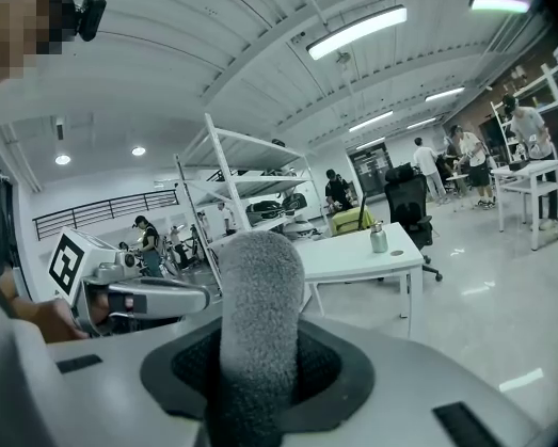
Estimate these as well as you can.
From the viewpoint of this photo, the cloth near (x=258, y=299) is 6 centimeters away.
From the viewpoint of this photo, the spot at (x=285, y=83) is 213 centimeters away.
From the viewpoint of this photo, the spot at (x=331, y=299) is 172 centimeters away.
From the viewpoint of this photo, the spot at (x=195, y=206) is 141 centimeters away.
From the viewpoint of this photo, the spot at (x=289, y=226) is 222 centimeters away.
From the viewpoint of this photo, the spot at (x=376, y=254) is 71 centimeters away.
